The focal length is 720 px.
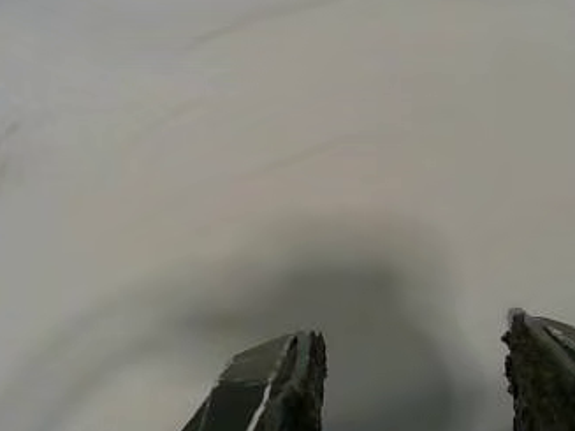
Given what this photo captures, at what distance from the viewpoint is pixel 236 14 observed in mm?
213

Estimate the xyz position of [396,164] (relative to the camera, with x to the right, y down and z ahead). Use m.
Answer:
(0.030, -0.013, 0.196)

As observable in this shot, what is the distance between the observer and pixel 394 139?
19.8cm

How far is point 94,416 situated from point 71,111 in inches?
3.46

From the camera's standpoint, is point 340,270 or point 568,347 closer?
point 568,347

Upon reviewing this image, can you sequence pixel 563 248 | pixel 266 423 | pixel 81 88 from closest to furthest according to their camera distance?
1. pixel 266 423
2. pixel 563 248
3. pixel 81 88

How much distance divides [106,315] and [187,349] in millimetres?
25

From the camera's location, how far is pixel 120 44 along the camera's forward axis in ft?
0.713

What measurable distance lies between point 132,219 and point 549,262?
11.6cm

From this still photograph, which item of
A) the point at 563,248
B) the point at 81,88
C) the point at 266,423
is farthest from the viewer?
the point at 81,88

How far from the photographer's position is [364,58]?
0.204 metres

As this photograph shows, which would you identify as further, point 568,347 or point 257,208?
point 257,208

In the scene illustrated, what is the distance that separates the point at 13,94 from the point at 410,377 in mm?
142

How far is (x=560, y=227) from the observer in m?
0.186

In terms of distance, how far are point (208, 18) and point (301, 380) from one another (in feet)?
0.505

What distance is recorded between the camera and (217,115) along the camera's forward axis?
0.208m

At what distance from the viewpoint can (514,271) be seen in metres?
0.185

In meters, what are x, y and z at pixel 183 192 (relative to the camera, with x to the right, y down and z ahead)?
(-0.029, -0.006, 0.205)

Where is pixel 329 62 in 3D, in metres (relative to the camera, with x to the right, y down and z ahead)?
(0.012, -0.043, 0.206)

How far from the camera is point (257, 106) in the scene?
20.7 centimetres

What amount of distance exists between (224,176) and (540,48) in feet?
0.312

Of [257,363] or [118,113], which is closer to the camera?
[257,363]

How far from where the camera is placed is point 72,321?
0.662ft
